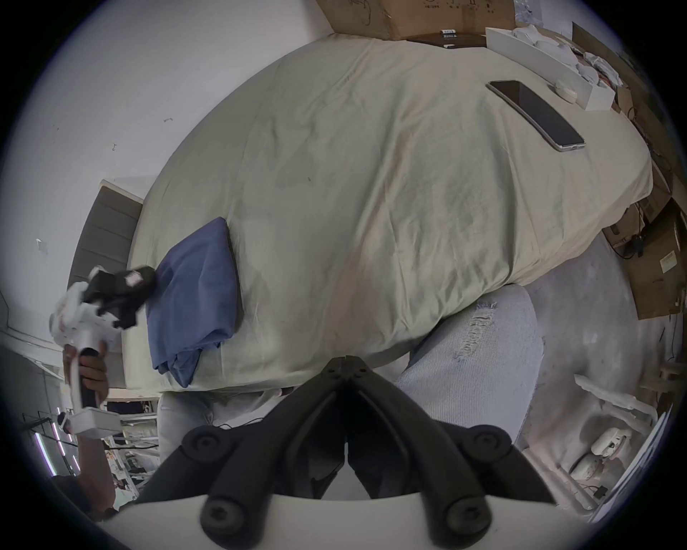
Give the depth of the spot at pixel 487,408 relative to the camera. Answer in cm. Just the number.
9.5
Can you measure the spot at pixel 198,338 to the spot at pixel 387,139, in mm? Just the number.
312
